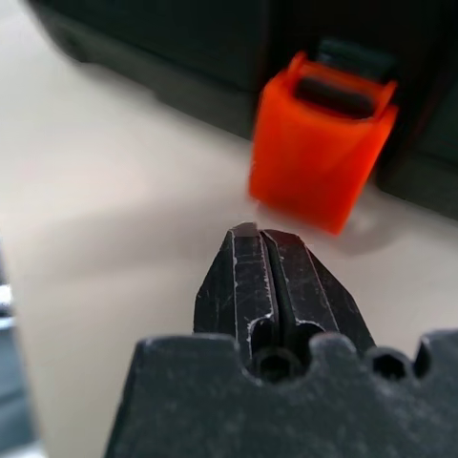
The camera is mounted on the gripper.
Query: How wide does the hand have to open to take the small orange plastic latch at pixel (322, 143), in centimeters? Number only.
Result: 2.8
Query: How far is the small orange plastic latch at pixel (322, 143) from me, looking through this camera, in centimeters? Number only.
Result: 7.9
